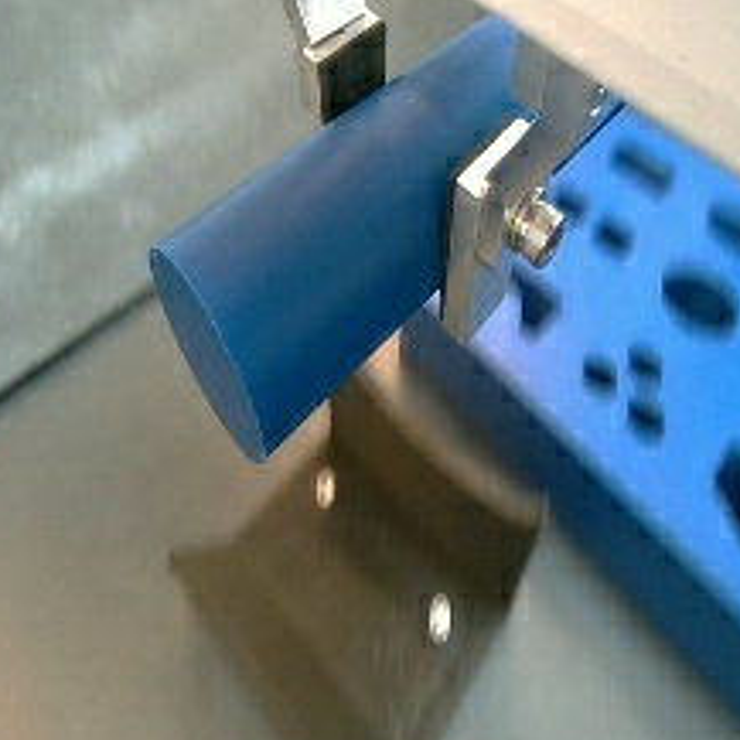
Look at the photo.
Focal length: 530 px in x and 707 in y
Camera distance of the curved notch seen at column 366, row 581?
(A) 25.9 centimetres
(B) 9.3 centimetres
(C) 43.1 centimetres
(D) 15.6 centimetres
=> (A) 25.9 centimetres
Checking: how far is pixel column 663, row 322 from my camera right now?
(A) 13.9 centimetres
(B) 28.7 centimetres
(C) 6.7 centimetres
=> (B) 28.7 centimetres
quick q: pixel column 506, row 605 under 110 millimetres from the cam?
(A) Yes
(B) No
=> (B) No
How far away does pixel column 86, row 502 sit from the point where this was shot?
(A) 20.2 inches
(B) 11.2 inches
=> (B) 11.2 inches
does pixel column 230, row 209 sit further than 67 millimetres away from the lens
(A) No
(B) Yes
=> (B) Yes
